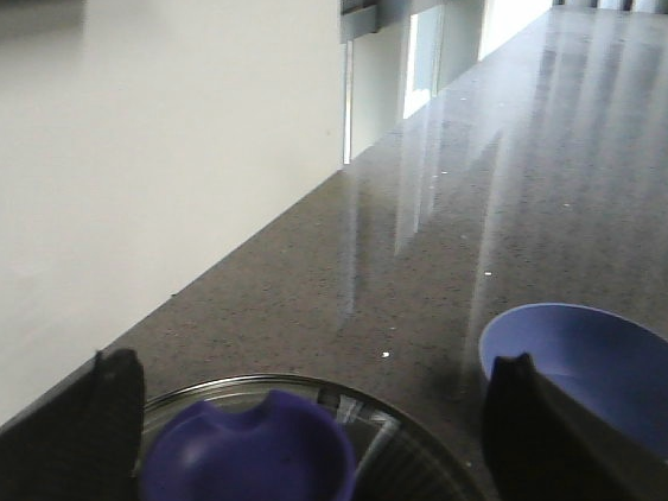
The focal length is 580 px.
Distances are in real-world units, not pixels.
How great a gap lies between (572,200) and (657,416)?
1.241ft

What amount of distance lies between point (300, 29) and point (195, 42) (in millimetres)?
175

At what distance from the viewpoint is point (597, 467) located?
79 mm

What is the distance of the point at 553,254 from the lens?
640 mm

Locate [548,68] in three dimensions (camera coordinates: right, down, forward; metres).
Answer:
(0.477, -0.406, 1.309)

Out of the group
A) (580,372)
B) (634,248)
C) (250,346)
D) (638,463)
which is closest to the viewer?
(638,463)

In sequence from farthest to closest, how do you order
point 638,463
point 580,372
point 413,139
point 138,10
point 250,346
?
point 413,139 > point 250,346 > point 580,372 > point 138,10 > point 638,463

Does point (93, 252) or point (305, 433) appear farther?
point (93, 252)

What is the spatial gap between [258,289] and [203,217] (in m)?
0.087

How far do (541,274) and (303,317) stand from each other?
253 millimetres

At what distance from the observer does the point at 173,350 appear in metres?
0.489

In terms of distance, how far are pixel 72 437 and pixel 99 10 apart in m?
0.389

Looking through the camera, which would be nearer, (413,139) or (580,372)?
(580,372)

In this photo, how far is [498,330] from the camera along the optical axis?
16.95 inches

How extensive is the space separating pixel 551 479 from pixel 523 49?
1.539 metres

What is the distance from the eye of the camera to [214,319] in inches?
20.65

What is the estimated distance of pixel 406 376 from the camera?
0.475 metres

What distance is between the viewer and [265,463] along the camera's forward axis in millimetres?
181

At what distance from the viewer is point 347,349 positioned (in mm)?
500

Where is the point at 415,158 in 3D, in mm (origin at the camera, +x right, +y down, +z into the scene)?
(119, -134, 852)

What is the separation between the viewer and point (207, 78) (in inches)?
20.18

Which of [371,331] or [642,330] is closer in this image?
[642,330]

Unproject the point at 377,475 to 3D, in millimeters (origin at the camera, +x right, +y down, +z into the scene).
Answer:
(18, 91, 243)
